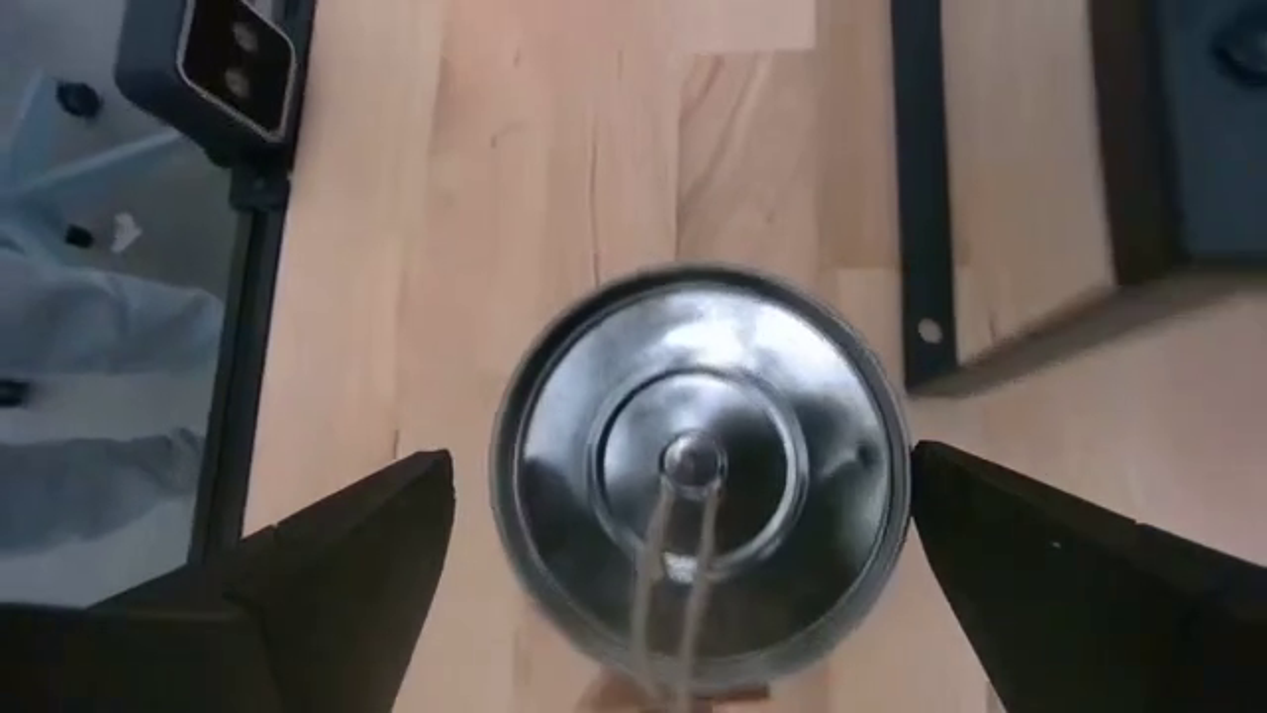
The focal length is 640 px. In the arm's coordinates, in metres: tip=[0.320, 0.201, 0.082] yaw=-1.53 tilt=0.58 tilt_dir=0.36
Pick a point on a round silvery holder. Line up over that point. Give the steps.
Round silvery holder: pixel (697, 385)
Going straight down, the gripper lands at: (690, 469)
Offset right in the picture ≈ 0.001 m
Offset up in the picture ≈ 0.012 m
Picture right, in the arm's axes = (cos(yaw), sin(yaw)) = (cos(-1.53), sin(-1.53)) = (0.041, -0.999)
Picture up, in the arm's axes = (-sin(yaw), cos(yaw)) = (0.999, 0.041)
Move = offset right × picture right + offset up × picture up = 0.001 × (0.041, -0.999) + 0.012 × (0.999, 0.041) = (0.012, -0.001) m
Target = tip + move = (0.320, 0.201) + (0.012, -0.001) = (0.332, 0.200) m
Length of the move = √(0.012² + (-0.001)²) = 0.012 m
Lined up to begin with (within 0.02 m)? 0.012 < 0.02, so yes
